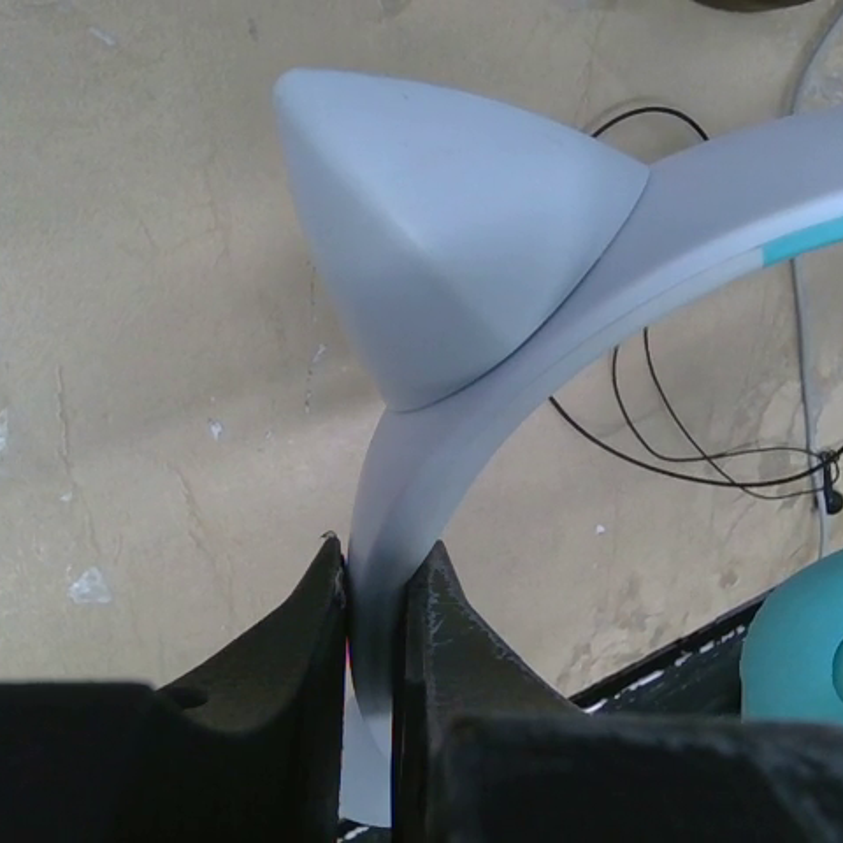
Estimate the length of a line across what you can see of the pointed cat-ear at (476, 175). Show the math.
Physical size ≈ 3.8 cm
Edges: (317, 262), (565, 127)
Size in pixels = sqrt((565 - 317)^2 + (262 - 127)^2) = 282 px
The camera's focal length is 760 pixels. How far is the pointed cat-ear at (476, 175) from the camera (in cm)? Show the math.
Distance = focal length * physical size / size in pixels = 760 * 3.8 / 282 = 10.2 cm
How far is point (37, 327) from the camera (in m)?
0.283
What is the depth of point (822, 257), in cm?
42.0
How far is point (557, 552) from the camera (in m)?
0.406
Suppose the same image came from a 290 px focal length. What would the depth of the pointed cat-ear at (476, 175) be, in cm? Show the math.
Distance = focal length * physical size / size in pixels = 290 * 3.8 / 282 = 3.9 cm
